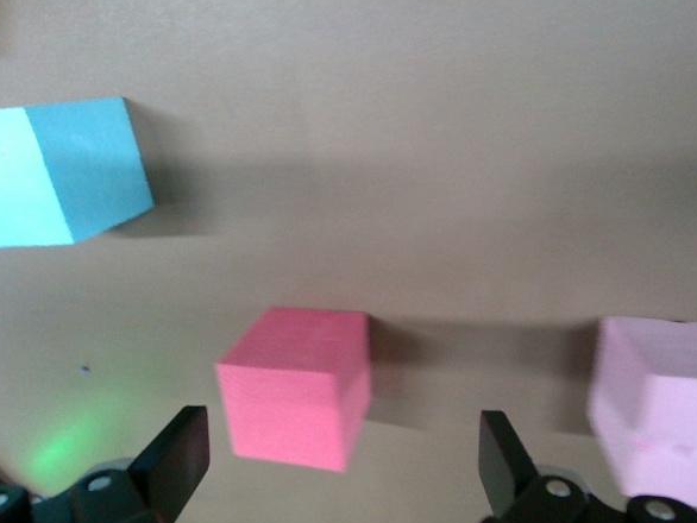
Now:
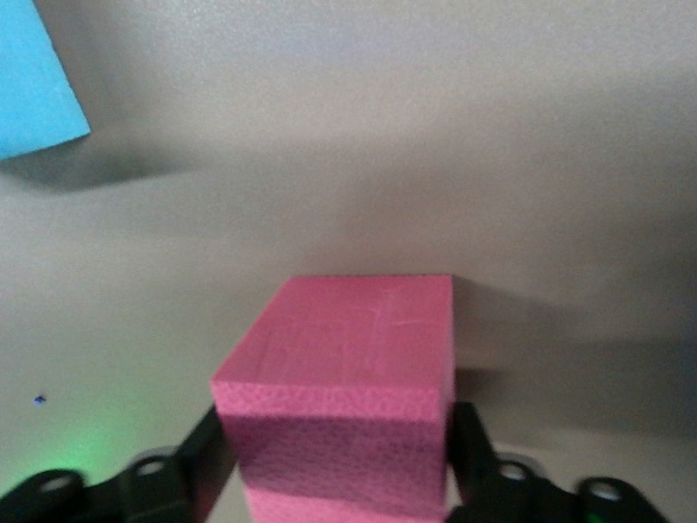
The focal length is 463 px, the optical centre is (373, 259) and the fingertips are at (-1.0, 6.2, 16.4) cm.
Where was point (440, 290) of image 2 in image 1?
[355, 321]
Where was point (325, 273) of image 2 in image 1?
[290, 306]
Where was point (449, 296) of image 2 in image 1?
[361, 325]
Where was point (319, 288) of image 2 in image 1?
[285, 315]
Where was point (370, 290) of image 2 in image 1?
[314, 318]
